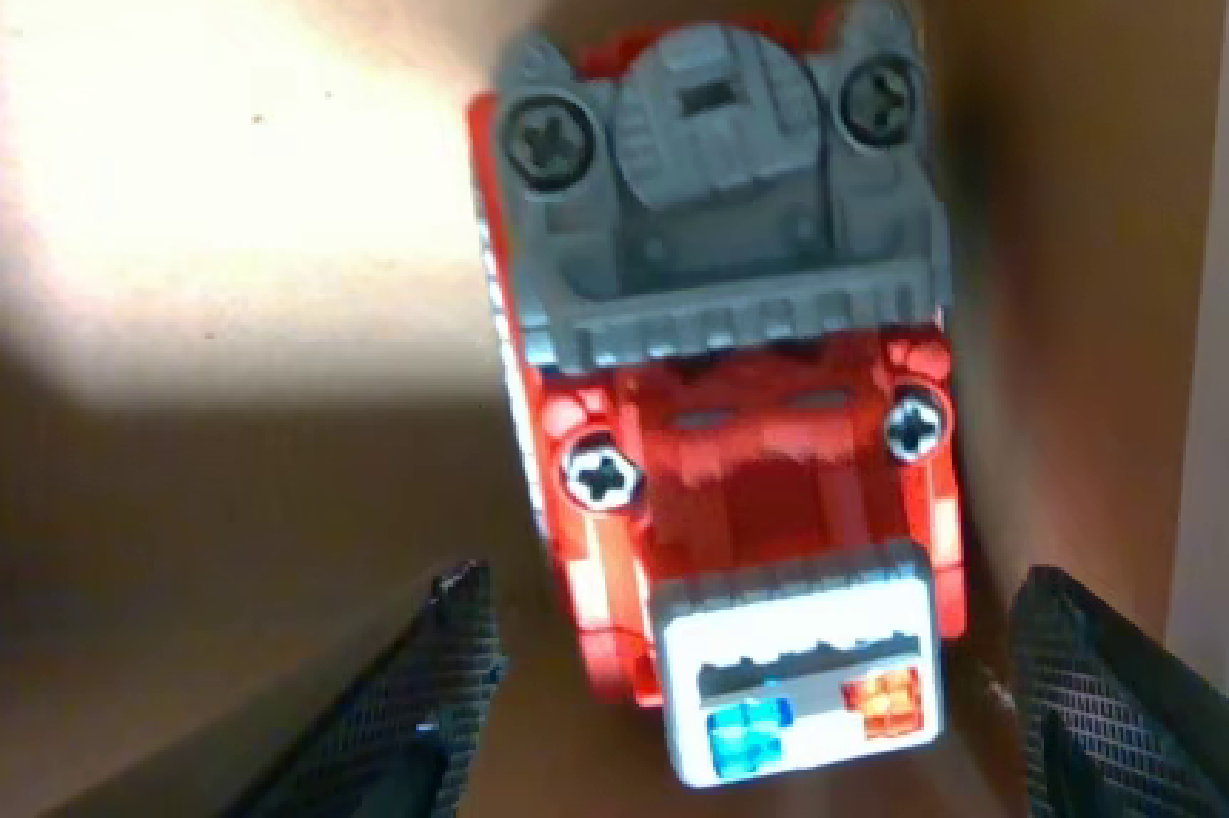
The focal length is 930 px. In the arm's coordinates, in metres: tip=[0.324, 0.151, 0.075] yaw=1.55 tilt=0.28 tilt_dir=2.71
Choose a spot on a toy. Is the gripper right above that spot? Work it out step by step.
Toy: pixel (717, 232)
Spot straight below the gripper: (721, 537)
Gap right in the picture ≈ 0.000 m
Gap up in the picture ≈ 0.039 m
Picture right, in the arm's axes = (cos(yaw), sin(yaw)) = (cos(1.55), sin(1.55)) = (0.021, 1.000)
Picture up, in the arm's axes = (-sin(yaw), cos(yaw)) = (-1.000, 0.021)
Move = gap right × picture right + gap up × picture up = 0.000 × (0.021, 1.000) + 0.039 × (-1.000, 0.021) = (-0.039, 0.001) m
Goal = tip + move = (0.324, 0.151) + (-0.039, 0.001) = (0.285, 0.152) m
Length of the move = √((-0.039)² + 0.001²) = 0.039 m
Lined up (within 0.02 m)? 0.039 ≥ 0.02, so no
